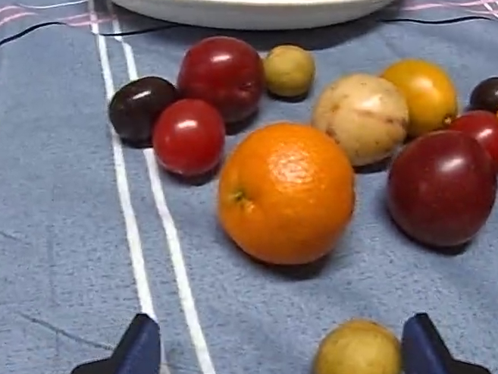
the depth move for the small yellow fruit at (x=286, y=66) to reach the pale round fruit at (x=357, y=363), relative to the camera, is closer
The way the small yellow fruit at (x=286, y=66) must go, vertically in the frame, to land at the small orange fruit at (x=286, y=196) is down.
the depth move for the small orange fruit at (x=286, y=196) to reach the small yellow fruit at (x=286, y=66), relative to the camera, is farther
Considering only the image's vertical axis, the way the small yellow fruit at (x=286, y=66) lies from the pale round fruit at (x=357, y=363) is up.
